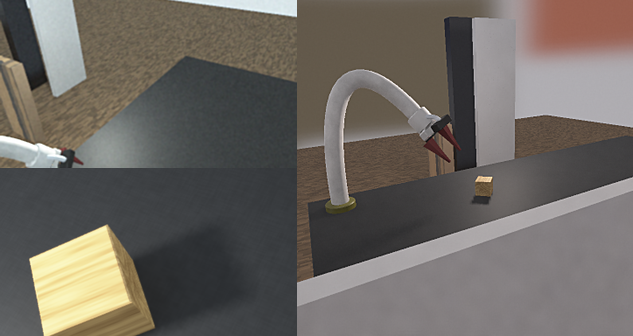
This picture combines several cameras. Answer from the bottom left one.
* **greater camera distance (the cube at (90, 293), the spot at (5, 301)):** spot at (5, 301)
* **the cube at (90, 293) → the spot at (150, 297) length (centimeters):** 5.7
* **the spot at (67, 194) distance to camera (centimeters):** 31.6
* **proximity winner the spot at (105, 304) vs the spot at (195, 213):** spot at (105, 304)
